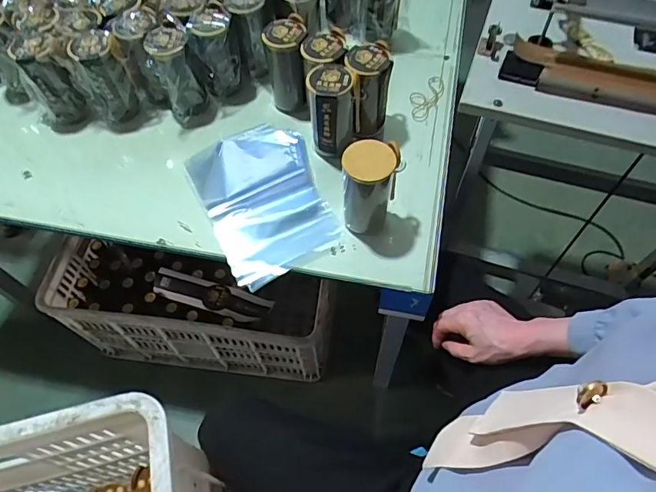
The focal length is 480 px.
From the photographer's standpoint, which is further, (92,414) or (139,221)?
(139,221)

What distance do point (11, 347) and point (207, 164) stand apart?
0.936 m

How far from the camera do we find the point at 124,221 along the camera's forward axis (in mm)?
718

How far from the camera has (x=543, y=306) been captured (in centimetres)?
114.1

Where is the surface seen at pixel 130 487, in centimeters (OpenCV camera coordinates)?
(-26.5, 32.3, 64.5)

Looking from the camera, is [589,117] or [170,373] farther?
[170,373]

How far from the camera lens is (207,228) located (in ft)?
2.295

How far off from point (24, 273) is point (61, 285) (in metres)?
0.396

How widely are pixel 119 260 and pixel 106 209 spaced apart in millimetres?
373

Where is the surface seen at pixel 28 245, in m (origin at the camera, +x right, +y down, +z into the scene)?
(-0.802, -0.001, 1.292)

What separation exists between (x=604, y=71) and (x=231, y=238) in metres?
0.534

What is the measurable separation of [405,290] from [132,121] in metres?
0.547

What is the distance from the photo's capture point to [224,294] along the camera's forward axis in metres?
1.036

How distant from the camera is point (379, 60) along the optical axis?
70.6 centimetres

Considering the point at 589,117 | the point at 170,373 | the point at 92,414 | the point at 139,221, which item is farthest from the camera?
the point at 170,373

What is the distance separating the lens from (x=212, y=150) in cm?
76.3

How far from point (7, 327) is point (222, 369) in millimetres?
632

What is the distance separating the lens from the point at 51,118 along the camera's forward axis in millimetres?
804

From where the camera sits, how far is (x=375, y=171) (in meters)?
0.592

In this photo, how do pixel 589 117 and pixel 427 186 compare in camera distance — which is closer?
pixel 589 117

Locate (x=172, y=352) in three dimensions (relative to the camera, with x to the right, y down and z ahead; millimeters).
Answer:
(-357, 244, 1105)

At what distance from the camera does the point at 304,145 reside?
0.791 m

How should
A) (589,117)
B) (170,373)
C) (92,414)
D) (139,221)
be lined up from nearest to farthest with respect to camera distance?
1. (92,414)
2. (589,117)
3. (139,221)
4. (170,373)
